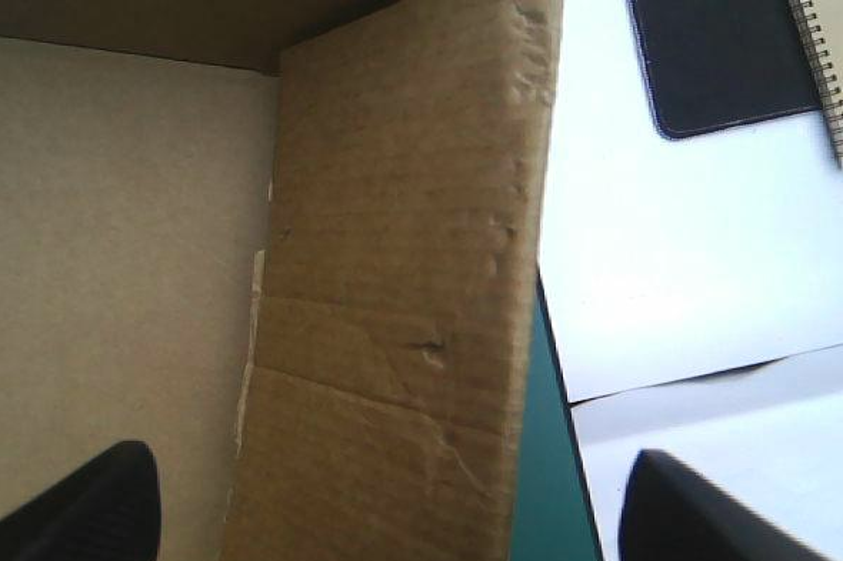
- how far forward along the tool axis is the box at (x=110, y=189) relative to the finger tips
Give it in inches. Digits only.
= 5.3
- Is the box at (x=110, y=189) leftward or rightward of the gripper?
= left
